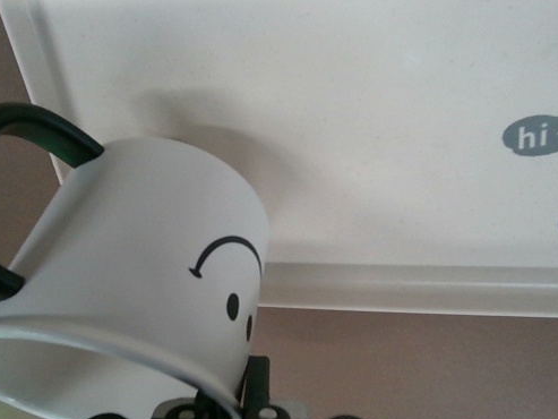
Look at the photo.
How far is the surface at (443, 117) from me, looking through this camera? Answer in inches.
6.7 inches.
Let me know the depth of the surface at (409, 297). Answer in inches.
8.2 inches.
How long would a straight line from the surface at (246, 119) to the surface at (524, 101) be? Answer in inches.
4.1 inches.
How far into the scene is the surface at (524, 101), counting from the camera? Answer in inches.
6.4 inches.
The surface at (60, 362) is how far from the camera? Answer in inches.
6.2 inches.
